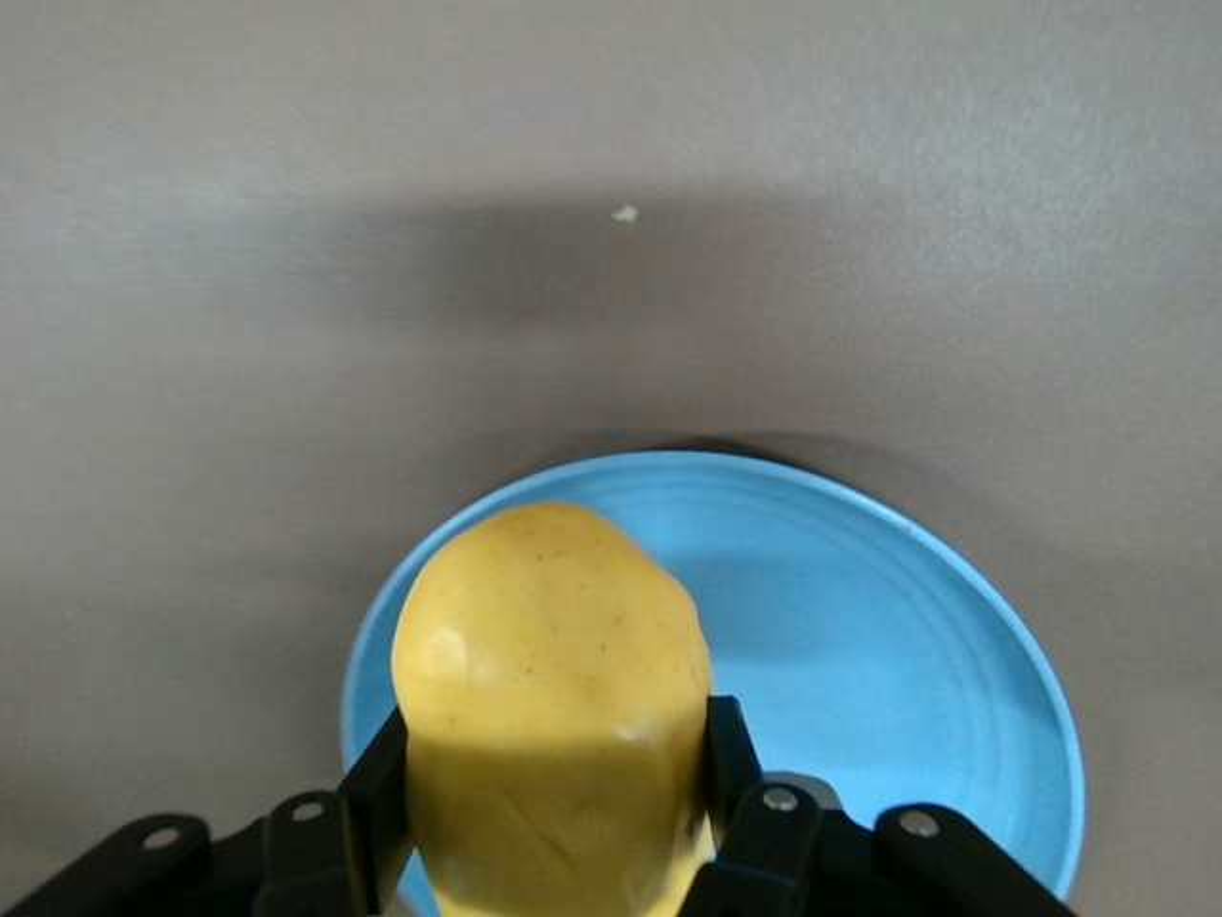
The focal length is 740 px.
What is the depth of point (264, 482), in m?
0.226
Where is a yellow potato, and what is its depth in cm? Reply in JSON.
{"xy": [550, 717], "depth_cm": 12.0}
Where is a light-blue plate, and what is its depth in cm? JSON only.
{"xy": [898, 652], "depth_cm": 19.4}
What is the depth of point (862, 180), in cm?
17.0
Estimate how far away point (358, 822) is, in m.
0.117
